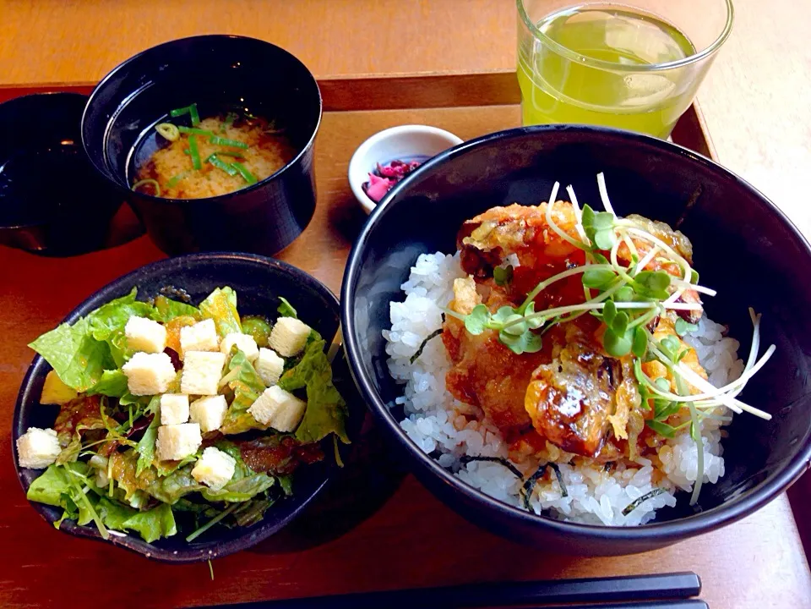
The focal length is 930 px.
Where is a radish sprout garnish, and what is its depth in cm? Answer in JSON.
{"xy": [630, 318], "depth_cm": 31.8}
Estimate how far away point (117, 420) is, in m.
0.378
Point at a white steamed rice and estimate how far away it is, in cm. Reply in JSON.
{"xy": [487, 440], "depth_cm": 34.0}
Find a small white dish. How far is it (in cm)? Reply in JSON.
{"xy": [394, 150], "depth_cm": 47.2}
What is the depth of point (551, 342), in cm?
33.2
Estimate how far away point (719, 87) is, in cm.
50.0
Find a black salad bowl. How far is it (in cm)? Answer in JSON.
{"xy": [250, 301], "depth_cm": 41.3}
